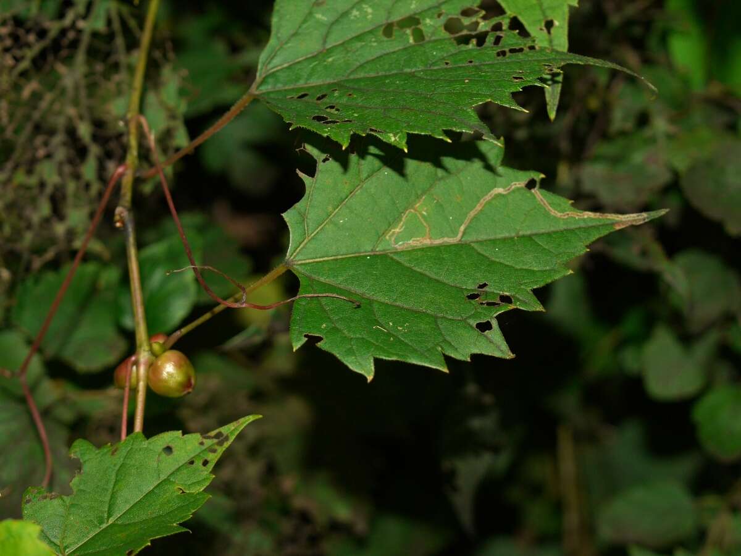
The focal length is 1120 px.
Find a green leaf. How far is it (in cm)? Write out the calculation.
Location: (426, 252)
Edge pixels: (296, 273), (657, 214)
Span in the image = sqrt((657 - 296)^2 + (273 - 214)^2) = 366 px
True span: about 6.0 cm
Depth = focal length * true span / span in the image = 1120 * 6.0 / 366 = 18.4 cm
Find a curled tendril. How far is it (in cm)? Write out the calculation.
Location: (208, 267)
Edge pixels: (138, 116), (267, 309)
Span in the image = sqrt((267 - 138)^2 + (309 - 116)^2) = 232 px
True span: about 4.0 cm
Depth = focal length * true span / span in the image = 1120 * 4.0 / 232 = 19.3 cm
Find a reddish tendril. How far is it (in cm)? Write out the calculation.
Location: (51, 315)
Edge pixels: (42, 484), (122, 164)
Span in the image = sqrt((122 - 42)^2 + (484 - 164)^2) = 330 px
True span: about 6.2 cm
Depth = focal length * true span / span in the image = 1120 * 6.2 / 330 = 21.0 cm
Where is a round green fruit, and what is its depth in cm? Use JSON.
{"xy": [171, 374], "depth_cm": 18.3}
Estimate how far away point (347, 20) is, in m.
0.194
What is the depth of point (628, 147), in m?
0.260
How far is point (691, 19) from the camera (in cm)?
27.2
